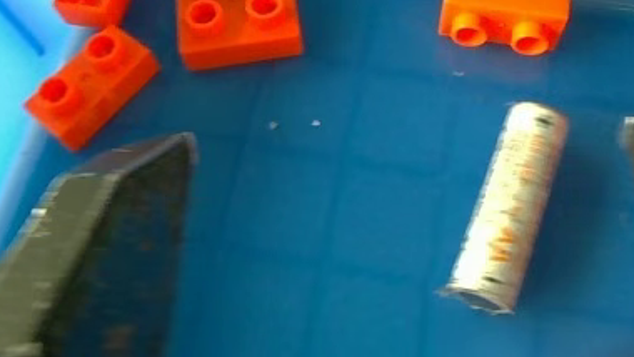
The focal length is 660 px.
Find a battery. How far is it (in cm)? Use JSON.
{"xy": [506, 221], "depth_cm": 14.6}
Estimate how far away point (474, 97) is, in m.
0.171
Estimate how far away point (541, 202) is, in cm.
15.0
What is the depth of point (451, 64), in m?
0.175
